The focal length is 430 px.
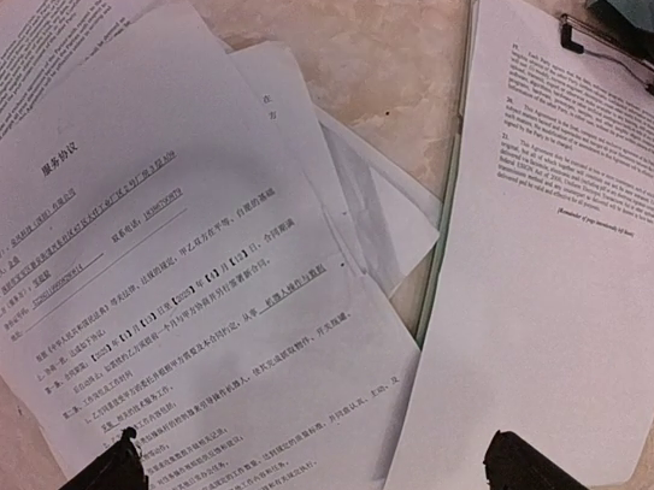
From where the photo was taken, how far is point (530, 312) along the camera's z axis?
0.221 metres

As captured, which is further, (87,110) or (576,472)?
(576,472)

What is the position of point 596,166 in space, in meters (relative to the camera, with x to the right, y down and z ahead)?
(0.167, -0.049, 0.225)

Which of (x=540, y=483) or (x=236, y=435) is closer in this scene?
(x=540, y=483)

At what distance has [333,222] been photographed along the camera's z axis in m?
0.207

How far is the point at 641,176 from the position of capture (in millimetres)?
229

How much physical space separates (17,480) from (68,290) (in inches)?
5.73

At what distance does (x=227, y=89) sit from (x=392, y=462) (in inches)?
8.61

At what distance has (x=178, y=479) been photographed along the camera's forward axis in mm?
205

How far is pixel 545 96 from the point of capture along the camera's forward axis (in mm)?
220

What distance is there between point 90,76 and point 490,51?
22.3 cm

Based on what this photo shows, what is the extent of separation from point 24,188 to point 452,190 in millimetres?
232

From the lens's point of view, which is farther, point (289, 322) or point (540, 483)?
point (289, 322)

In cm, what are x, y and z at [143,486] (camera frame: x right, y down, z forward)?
(-4.7, 6.3, 9.1)

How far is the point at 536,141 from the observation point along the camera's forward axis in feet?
0.718

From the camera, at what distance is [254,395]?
0.682 ft

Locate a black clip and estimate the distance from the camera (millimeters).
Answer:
[612,54], 226 millimeters

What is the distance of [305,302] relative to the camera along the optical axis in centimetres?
20.8
